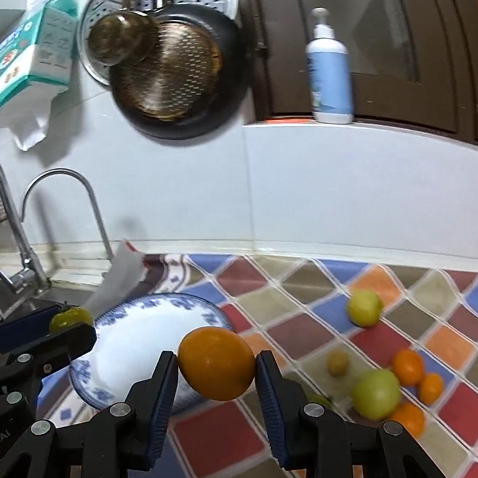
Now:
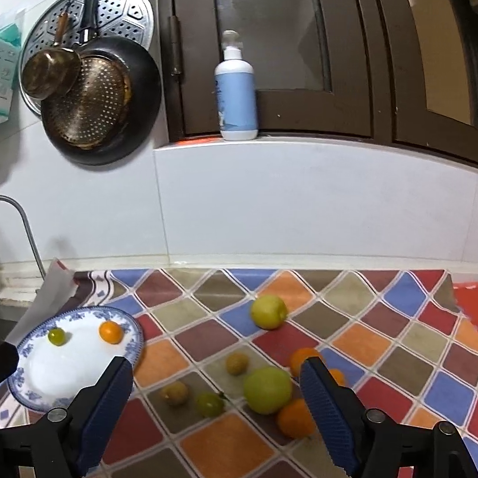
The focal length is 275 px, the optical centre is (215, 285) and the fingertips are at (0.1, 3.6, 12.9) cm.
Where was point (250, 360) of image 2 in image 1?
[350, 359]
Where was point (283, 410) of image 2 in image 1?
[394, 415]
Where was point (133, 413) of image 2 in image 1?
[227, 417]
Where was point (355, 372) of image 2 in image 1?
[446, 376]
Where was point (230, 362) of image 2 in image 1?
[333, 361]
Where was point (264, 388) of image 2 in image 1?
[375, 391]
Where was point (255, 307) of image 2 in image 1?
[353, 303]
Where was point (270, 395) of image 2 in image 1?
[382, 399]
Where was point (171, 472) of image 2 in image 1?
out of view
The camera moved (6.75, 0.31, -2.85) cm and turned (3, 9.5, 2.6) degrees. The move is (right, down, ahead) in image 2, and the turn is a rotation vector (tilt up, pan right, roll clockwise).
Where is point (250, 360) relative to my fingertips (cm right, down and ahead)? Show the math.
Match in image 1: (350, 359)
Lens distortion: too large to triangulate
Depth ≈ 32.7 cm
Right of the camera ≈ 4.3 cm
Down from the camera ≈ 9.2 cm
Offset = (right, down, depth) − fingertips = (4.3, 9.2, 32.7) − (0.1, 3.6, 12.9) = (4.2, 5.6, 19.8) cm
Would the fingertips close on that exact spot? no
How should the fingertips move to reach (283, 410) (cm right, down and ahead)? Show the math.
Match in image 1: (394, 415)
Lens distortion: too large to triangulate
Depth ≈ 23.1 cm
Right of the camera ≈ 6.3 cm
Down from the camera ≈ 11.6 cm
Offset = (right, down, depth) − fingertips = (6.3, 11.6, 23.1) − (0.1, 3.6, 12.9) = (6.2, 8.0, 10.2) cm
Would the fingertips close on that exact spot? no
